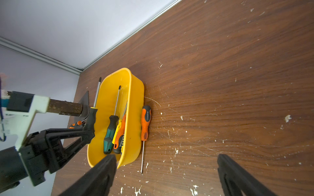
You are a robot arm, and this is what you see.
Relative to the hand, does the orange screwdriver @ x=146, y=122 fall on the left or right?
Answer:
left
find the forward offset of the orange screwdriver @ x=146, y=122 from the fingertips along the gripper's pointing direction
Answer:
16.6 centimetres
